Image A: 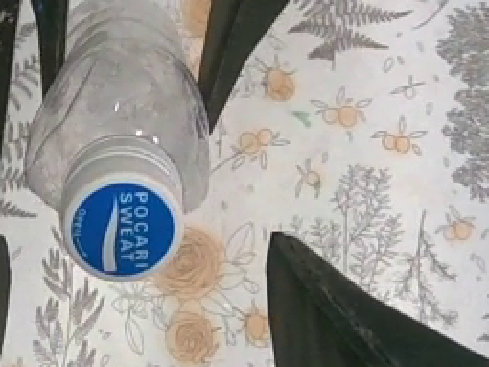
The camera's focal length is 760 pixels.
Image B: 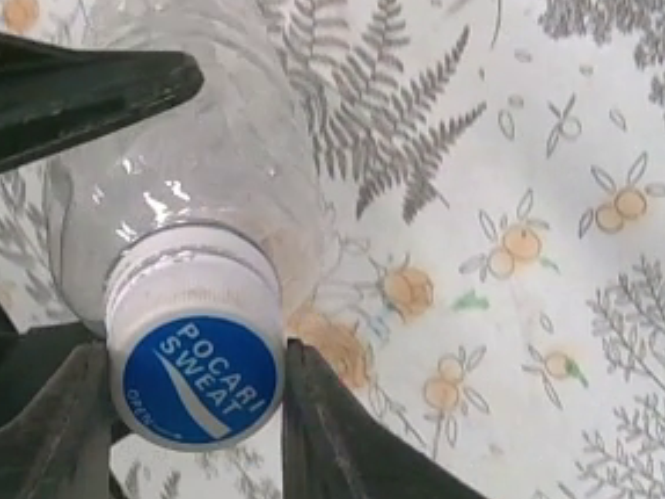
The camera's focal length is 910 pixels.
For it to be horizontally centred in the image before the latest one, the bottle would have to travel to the right.
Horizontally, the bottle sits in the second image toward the left.
